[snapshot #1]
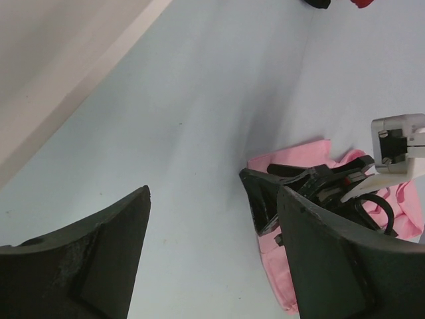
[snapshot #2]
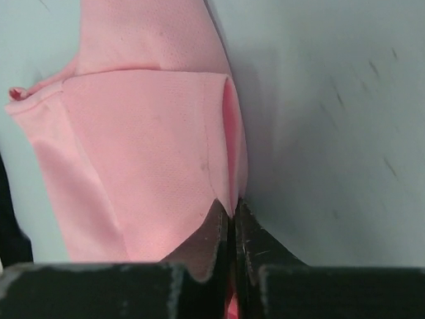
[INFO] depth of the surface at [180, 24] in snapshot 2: 147 millimeters
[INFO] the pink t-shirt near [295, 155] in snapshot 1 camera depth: 365 millimeters
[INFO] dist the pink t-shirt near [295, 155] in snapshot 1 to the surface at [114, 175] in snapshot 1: 244 millimeters
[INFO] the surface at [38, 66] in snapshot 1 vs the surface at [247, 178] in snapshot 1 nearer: the surface at [38, 66] in snapshot 1
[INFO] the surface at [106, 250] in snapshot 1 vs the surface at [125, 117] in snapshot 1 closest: the surface at [106, 250] in snapshot 1
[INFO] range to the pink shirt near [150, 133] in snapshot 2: 170 millimeters
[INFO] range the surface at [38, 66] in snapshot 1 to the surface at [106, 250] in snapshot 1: 171 millimeters
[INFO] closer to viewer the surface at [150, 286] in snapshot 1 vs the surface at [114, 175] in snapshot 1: the surface at [114, 175] in snapshot 1
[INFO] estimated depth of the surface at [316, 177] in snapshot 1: 215 millimeters
